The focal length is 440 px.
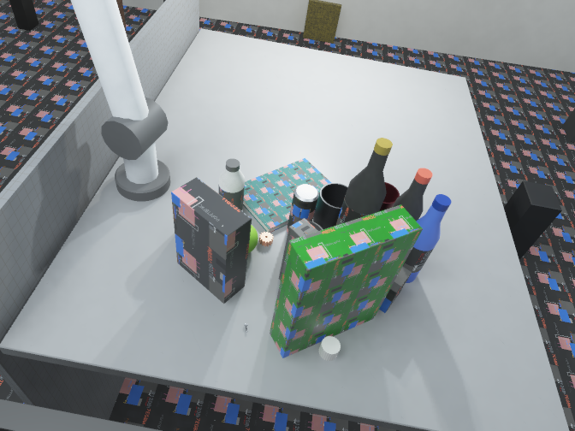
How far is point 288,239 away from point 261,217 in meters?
0.207

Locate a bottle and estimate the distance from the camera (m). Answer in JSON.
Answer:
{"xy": [232, 183], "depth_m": 0.940}

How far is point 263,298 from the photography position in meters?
0.888

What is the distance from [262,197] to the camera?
106.1 cm

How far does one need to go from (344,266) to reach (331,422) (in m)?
1.121

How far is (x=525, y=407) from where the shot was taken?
2.642ft

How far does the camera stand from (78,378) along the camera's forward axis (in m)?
1.144

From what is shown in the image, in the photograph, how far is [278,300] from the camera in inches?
29.20

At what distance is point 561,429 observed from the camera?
78.6cm

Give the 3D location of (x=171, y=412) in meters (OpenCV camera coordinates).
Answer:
(-0.400, 0.681, 1.502)

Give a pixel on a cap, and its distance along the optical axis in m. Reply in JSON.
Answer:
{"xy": [329, 348], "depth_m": 0.801}

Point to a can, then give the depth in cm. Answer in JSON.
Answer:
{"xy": [303, 203], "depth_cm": 91.3}

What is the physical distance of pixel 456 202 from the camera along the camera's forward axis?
1.166m

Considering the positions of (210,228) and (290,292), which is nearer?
(290,292)

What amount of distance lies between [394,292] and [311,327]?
194mm

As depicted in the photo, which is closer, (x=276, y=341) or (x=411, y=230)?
(x=411, y=230)

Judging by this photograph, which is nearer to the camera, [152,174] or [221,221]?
[221,221]

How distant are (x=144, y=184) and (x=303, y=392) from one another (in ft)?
1.907

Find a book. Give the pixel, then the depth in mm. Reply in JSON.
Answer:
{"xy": [278, 192], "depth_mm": 1079}

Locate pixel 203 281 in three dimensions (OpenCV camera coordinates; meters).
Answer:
(-0.170, 0.134, 0.877)

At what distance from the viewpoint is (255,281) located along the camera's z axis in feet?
2.992
